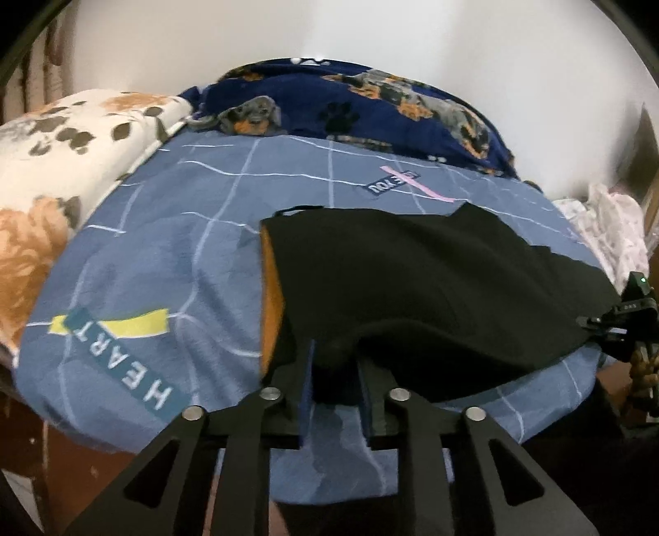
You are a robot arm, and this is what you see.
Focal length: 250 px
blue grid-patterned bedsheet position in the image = (173, 264)
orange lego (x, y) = No orange lego in this image.
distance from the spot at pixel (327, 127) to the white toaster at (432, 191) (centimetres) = Not found.
